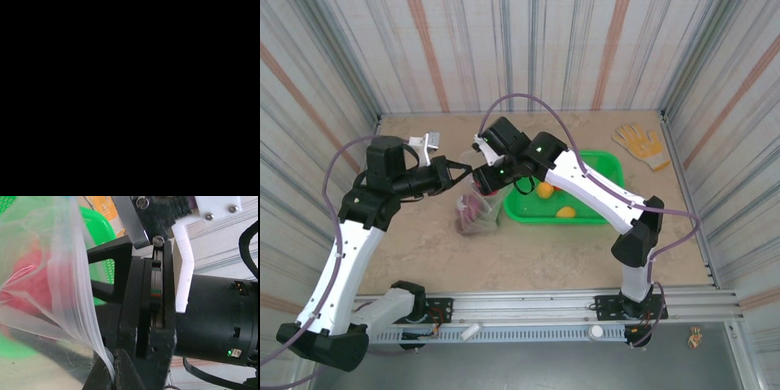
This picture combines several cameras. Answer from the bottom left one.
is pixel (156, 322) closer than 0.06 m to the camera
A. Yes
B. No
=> B
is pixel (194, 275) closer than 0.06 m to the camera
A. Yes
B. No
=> B
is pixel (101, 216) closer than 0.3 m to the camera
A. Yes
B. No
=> B
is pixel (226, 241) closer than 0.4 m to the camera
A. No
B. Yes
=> A
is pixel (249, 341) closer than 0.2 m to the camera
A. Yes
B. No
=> A
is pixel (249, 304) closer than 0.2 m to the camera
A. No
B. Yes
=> B
